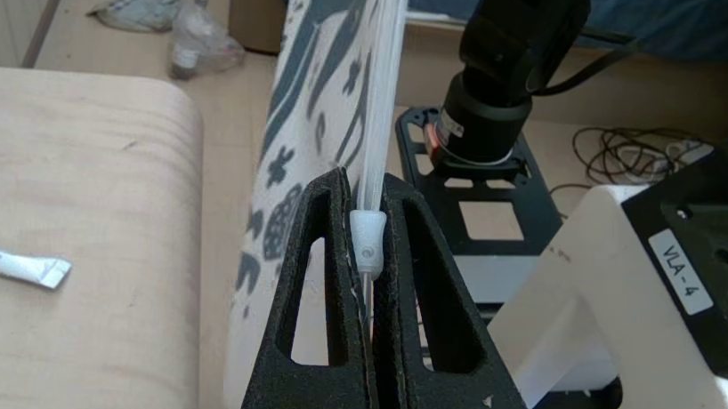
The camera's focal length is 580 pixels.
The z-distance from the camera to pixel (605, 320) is 30 cm.
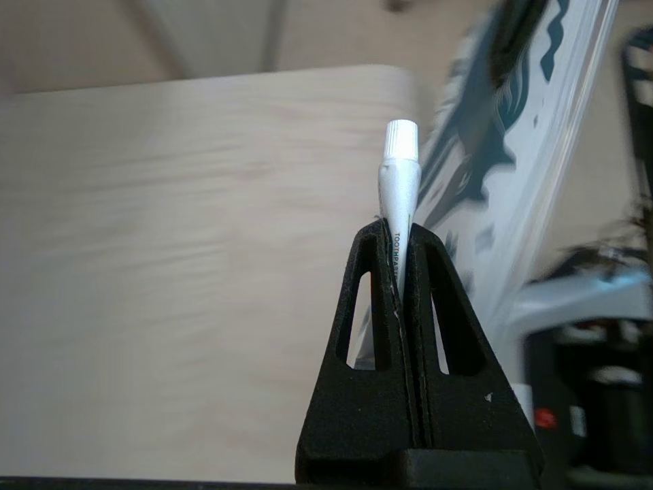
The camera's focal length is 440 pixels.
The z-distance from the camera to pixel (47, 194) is 33 cm.
